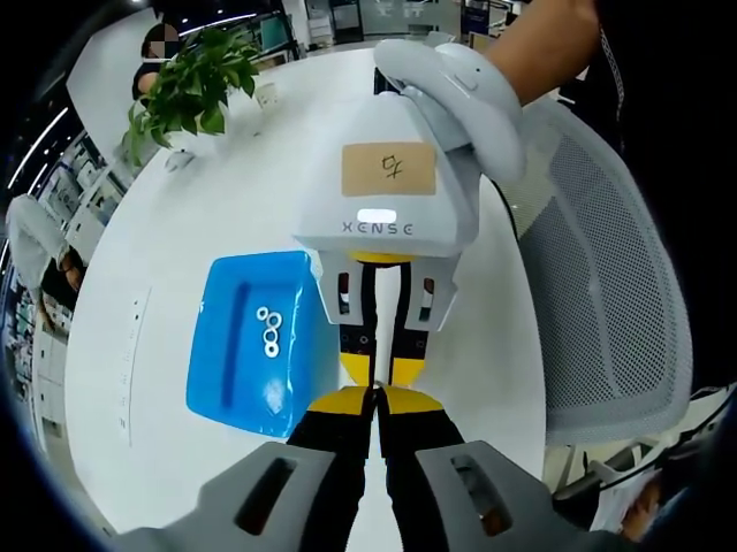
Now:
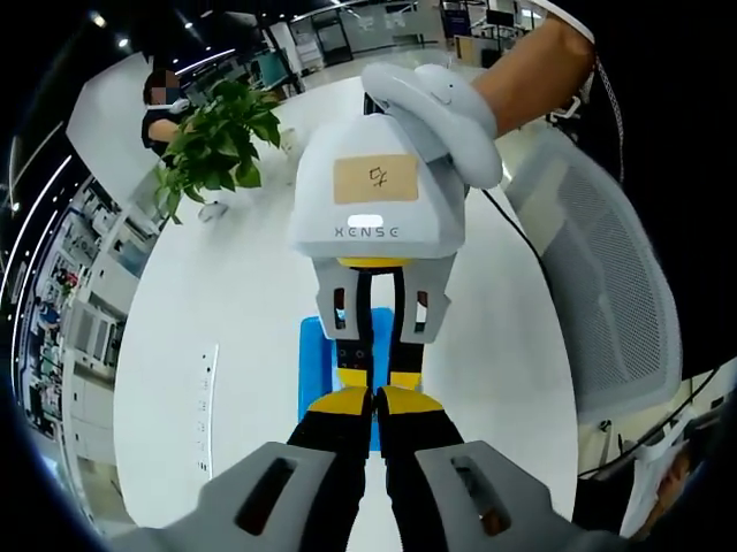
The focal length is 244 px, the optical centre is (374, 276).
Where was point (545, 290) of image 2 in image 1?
[521, 270]
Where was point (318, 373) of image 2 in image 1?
[226, 331]
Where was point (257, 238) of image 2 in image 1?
[209, 185]
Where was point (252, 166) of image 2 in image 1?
[218, 111]
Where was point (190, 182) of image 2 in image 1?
[156, 125]
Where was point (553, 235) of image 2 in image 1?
[538, 211]
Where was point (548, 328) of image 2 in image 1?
[521, 317]
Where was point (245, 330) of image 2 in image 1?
[174, 278]
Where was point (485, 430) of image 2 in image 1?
hidden
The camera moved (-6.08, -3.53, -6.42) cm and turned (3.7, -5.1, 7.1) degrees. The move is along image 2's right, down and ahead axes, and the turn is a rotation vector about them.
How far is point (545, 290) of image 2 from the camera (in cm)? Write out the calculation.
Match in image 1: (521, 270)
Lens distortion: too large to triangulate
Depth ≈ 30.1 cm
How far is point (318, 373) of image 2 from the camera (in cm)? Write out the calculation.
Match in image 1: (226, 331)
Lens distortion: too large to triangulate
Depth ≈ 30.8 cm
